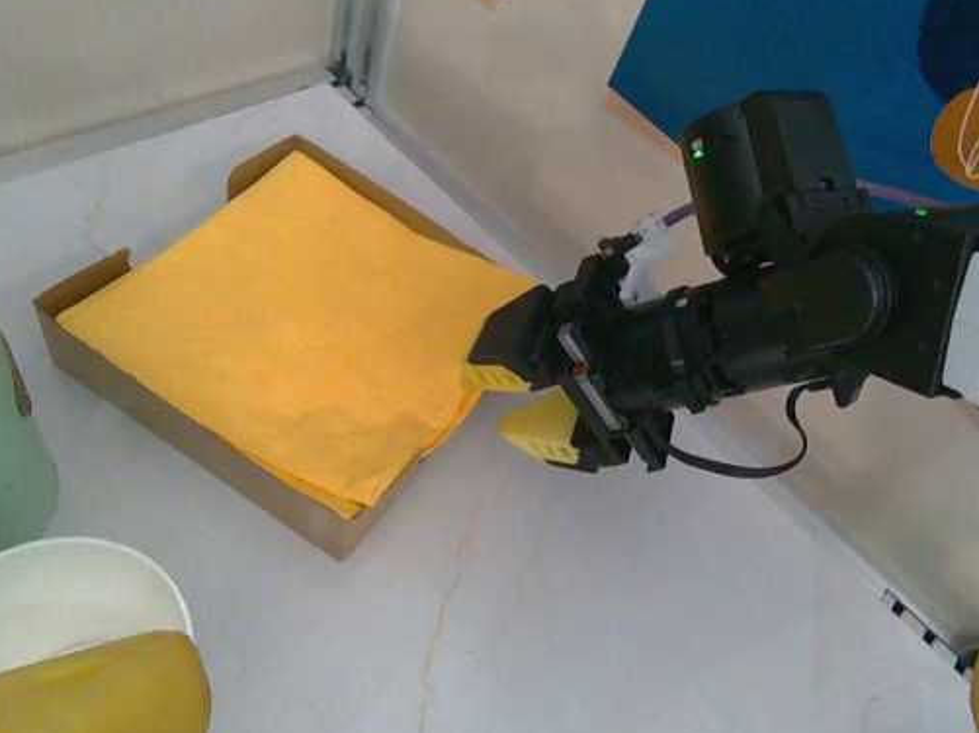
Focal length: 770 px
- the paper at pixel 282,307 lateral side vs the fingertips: Left.
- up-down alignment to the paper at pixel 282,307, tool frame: Down 8.9 centimeters.
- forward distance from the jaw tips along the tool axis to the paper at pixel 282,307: 37.1 centimeters.
